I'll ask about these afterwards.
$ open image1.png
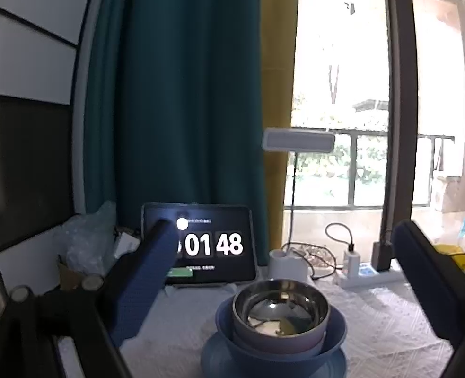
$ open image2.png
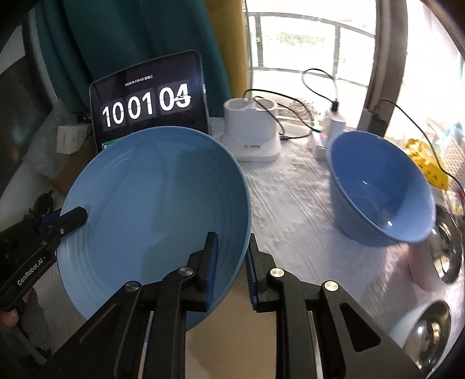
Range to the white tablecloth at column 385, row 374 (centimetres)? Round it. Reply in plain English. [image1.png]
It's 32 cm away.

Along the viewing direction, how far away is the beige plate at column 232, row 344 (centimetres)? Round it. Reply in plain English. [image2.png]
Roughly 13 cm from the viewpoint.

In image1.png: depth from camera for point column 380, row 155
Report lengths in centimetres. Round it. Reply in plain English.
It's about 82 cm away.

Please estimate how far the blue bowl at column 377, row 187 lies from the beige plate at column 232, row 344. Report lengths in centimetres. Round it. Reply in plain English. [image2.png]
Roughly 28 cm.

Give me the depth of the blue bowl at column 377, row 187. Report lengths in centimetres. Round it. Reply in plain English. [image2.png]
It's about 20 cm away.

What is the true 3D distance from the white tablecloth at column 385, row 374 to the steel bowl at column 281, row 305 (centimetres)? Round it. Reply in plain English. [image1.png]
approx 20 cm

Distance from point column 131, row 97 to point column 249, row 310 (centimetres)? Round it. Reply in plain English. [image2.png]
I'd say 38 cm.

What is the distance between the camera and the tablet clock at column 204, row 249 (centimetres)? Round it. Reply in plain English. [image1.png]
The depth is 62 cm.

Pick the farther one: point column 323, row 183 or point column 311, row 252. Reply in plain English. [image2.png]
Point column 323, row 183 is further.

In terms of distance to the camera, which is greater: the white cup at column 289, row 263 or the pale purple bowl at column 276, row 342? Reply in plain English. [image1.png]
The white cup lies farther out.

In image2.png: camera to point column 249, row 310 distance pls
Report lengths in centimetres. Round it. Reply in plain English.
Maybe 15 cm.

